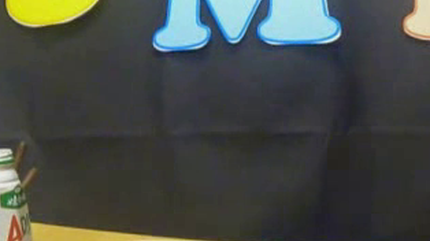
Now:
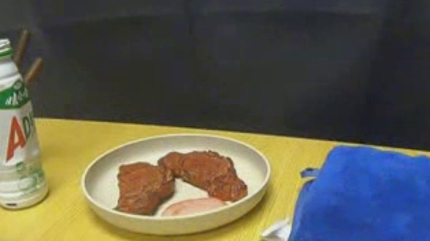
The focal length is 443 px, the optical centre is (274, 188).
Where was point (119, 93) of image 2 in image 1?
[102, 201]
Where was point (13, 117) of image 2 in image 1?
[12, 215]
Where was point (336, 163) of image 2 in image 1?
out of view
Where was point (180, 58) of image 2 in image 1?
[155, 172]
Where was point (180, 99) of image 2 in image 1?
[155, 208]
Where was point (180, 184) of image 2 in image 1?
out of view
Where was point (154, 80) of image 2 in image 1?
[132, 190]
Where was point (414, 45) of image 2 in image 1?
[357, 155]
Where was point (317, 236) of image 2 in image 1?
out of view
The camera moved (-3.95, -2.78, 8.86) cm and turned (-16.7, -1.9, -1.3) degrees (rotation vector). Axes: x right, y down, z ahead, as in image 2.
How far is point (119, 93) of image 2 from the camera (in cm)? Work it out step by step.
Match in image 1: (102, 201)
Lens distortion: too large to triangulate
Estimated depth ≈ 74.3 cm
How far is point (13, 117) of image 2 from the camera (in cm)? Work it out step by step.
Match in image 1: (12, 215)
Lens distortion: too large to triangulate
Estimated depth ≈ 40.0 cm
